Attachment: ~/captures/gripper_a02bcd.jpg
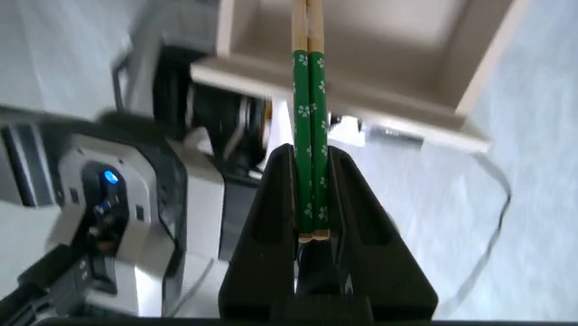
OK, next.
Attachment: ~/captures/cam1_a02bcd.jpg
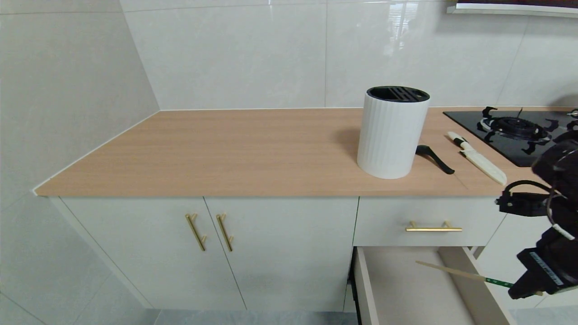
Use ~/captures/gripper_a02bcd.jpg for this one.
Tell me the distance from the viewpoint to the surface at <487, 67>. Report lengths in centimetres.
35.9 centimetres
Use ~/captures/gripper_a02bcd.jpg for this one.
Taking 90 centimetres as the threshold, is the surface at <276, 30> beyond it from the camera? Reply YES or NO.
NO
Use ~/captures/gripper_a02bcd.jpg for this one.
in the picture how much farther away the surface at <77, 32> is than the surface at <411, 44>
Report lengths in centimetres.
45.8 centimetres
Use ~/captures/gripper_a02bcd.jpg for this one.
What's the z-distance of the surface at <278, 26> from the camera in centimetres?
50.2 centimetres
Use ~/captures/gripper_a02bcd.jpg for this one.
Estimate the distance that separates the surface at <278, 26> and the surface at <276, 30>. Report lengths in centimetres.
0.7 centimetres
